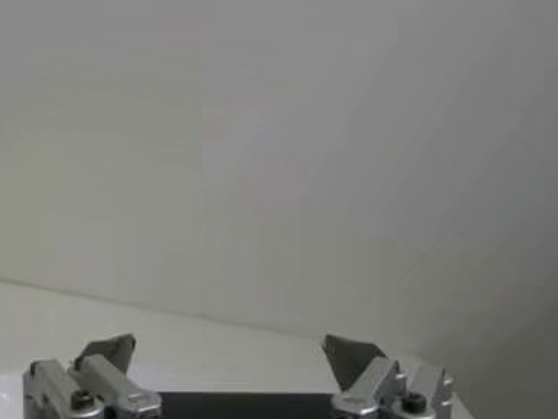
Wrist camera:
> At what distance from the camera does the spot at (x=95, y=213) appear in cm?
55.6 cm
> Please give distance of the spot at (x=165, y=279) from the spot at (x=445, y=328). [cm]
32.7 cm
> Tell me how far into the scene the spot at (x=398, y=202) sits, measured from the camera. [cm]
56.8 cm
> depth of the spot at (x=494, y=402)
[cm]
62.4 cm
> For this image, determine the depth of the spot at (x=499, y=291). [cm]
59.4 cm
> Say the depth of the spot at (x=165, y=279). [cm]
57.3 cm
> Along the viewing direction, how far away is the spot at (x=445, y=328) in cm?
60.0 cm
